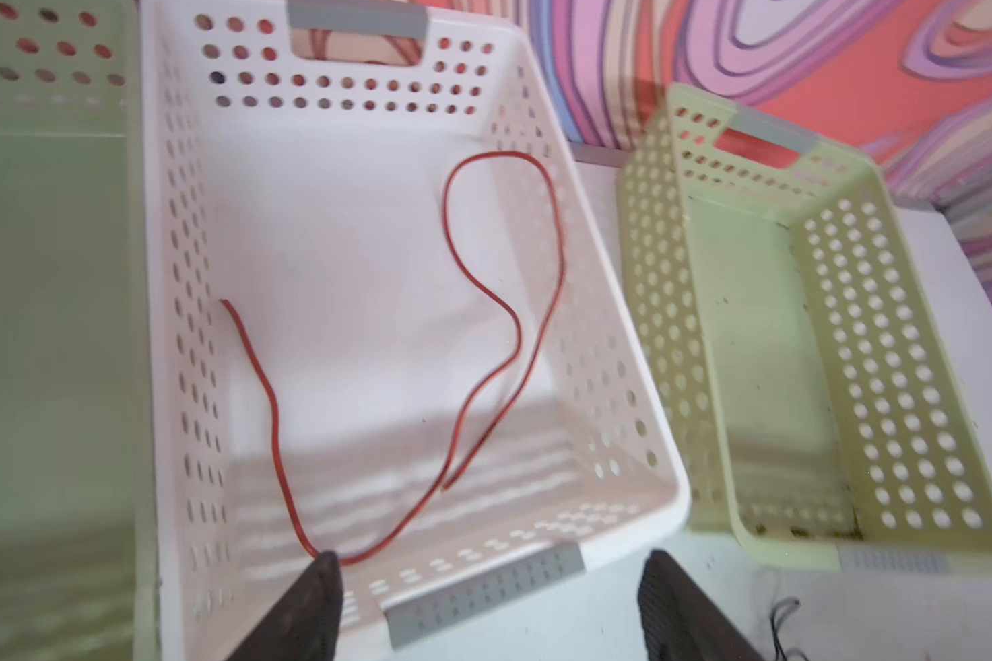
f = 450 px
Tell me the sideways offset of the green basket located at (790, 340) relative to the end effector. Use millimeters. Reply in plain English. Centering the tool tip on the green basket located at (790, 340) calls for a sideways translation of 260 mm right.
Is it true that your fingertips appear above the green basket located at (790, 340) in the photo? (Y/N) N.
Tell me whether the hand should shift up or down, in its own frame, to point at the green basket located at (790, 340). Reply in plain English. To aim directly at the green basket located at (790, 340), the end effector must shift, in its own frame, down.
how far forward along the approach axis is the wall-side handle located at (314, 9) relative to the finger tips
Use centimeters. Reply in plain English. The wall-side handle located at (314, 9) lies ahead of the gripper tips, along the gripper axis, by 23.7 cm.
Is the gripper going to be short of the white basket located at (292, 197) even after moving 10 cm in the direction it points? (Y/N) Y.
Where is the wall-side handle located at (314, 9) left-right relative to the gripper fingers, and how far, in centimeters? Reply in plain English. Measured sideways from the fingers, the position of the wall-side handle located at (314, 9) is 9.5 cm left.
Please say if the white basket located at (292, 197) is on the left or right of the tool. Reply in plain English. From the hand's current position, the white basket located at (292, 197) is to the left.
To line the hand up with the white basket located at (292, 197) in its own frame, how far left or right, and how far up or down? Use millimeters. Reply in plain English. The alignment correction needed for the white basket located at (292, 197) in the gripper's own frame is 124 mm left and 26 mm up.
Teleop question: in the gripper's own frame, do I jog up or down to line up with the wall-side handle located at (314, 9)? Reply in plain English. To aim directly at the wall-side handle located at (314, 9), the end effector must shift, in its own frame, up.
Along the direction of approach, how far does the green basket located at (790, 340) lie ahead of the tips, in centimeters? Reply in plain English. In the gripper's forward direction, the gap from the tips to the green basket located at (790, 340) measures 27.5 cm.
